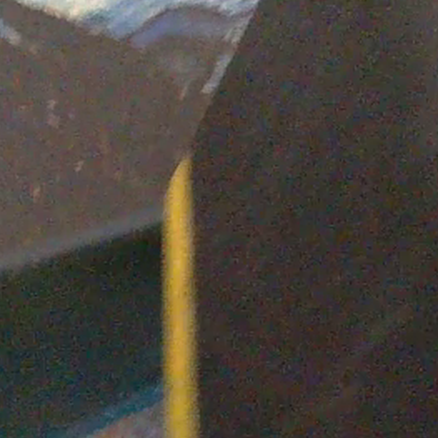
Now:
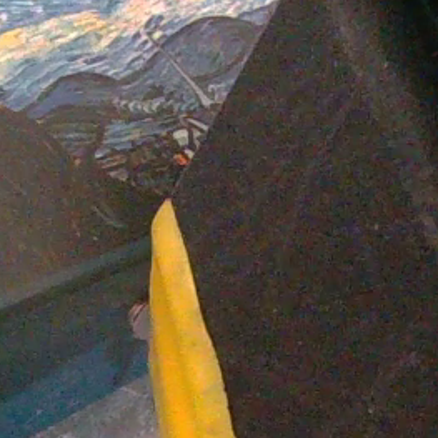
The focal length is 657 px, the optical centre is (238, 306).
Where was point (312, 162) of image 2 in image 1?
moved
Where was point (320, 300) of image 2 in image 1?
moved
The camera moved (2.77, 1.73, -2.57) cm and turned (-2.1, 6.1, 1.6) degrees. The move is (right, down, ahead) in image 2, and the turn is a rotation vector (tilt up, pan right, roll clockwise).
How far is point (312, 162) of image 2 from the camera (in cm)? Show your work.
Match in image 1: it moved, so can't triangulate
Depth by eye ≈ 6.2 cm
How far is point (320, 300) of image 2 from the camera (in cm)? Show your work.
Match in image 1: it moved, so can't triangulate
Depth by eye ≈ 6.1 cm
